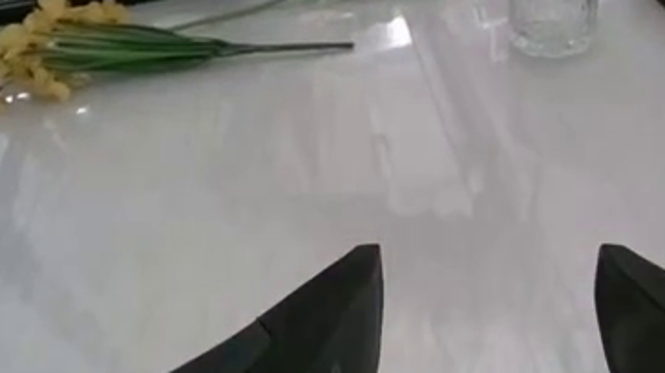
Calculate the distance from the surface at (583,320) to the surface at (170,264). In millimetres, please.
217 millimetres
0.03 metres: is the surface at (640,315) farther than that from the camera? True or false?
true
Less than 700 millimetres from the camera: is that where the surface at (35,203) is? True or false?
true
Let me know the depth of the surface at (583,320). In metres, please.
0.255 metres
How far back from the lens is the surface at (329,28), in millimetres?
487 millimetres
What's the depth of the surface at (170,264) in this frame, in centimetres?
33.9 centimetres
